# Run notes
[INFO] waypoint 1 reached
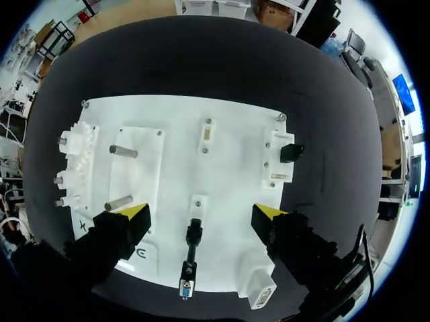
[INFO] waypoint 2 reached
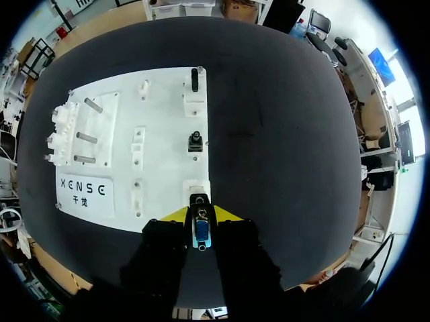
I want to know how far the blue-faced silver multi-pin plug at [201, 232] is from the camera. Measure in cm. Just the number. 9.7
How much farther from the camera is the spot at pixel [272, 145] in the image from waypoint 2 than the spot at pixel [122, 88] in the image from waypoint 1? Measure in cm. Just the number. 4.1
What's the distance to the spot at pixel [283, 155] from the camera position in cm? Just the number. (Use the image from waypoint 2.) 20.3
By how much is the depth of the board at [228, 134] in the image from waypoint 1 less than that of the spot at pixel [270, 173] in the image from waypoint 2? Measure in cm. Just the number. 4.8
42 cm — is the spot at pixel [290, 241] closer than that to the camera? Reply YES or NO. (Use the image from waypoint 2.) YES
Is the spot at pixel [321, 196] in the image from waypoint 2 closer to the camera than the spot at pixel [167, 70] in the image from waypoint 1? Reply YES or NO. NO
